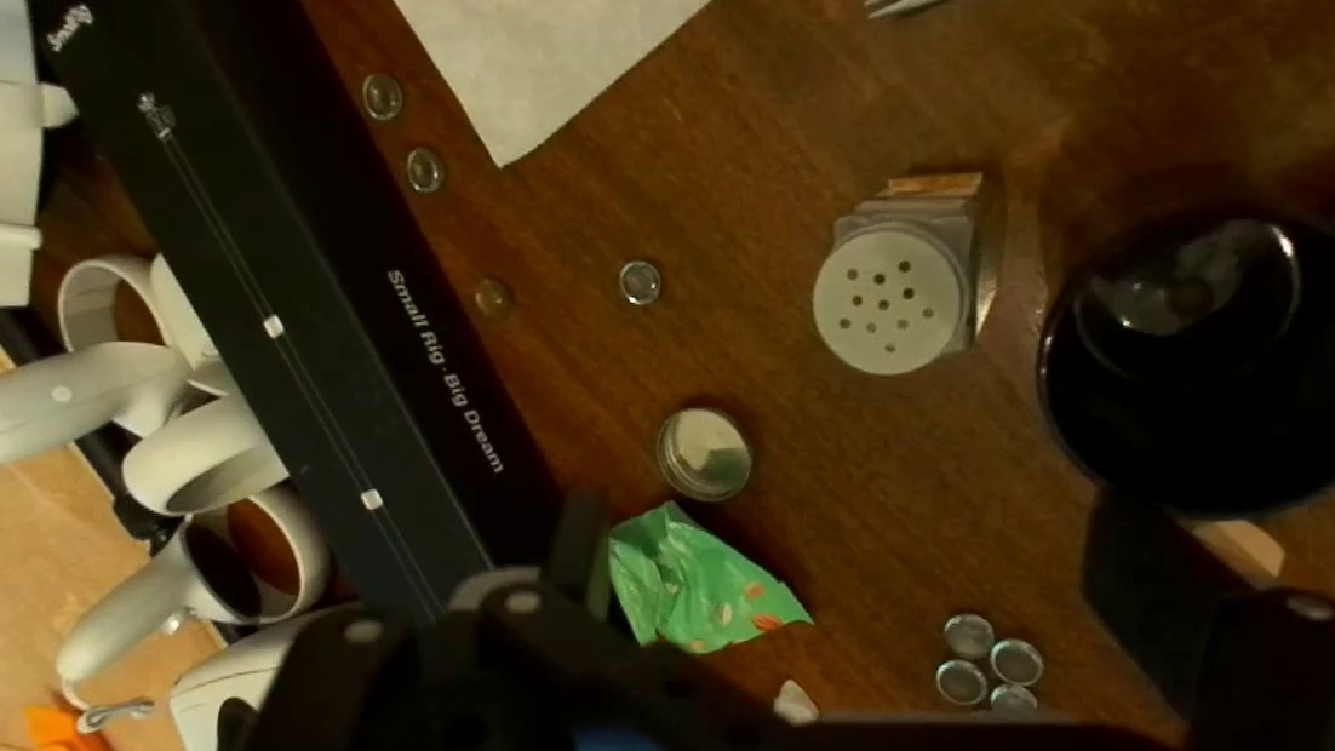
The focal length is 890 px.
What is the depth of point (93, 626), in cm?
43.9
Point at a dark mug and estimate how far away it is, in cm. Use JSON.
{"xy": [1231, 342], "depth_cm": 29.5}
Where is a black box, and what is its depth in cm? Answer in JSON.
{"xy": [192, 63], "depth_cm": 34.7}
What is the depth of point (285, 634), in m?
0.461
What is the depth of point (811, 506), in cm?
38.0
